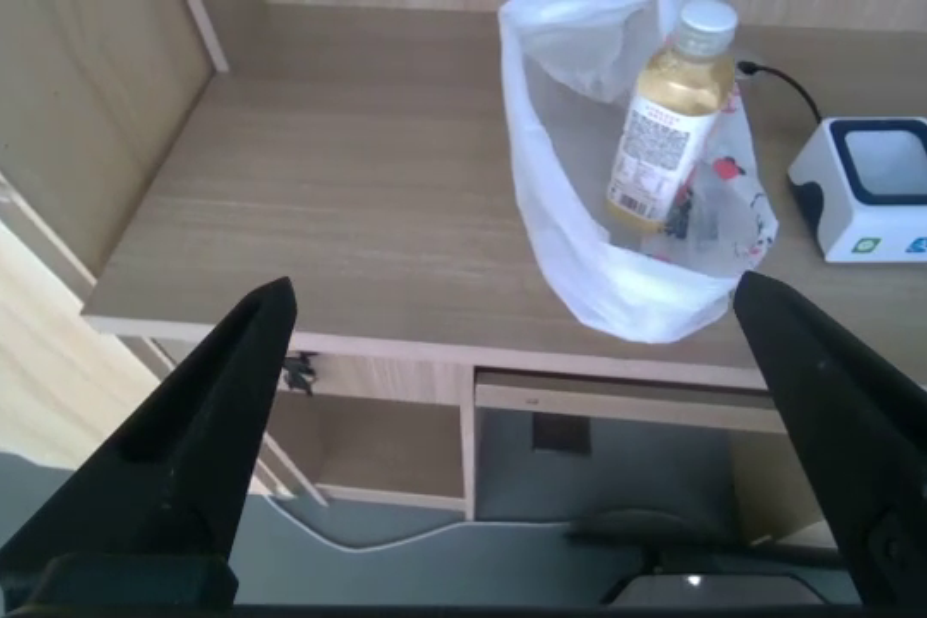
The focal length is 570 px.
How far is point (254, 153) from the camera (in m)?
0.558
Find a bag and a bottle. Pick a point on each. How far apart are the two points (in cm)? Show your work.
Bag: pixel (581, 43), depth: about 54.5 cm
Bottle: pixel (687, 78), depth: about 39.0 cm
Difference in the image plane: about 10.8 cm
Depth difference = 54.5 - 39.0 = 15.5 cm
Distance = sqrt(difference in the image plane^2 + depth difference^2) = sqrt(10.8^2 + 15.5^2) = 18.9 cm
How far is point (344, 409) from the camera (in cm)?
103.7
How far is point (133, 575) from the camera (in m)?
0.065
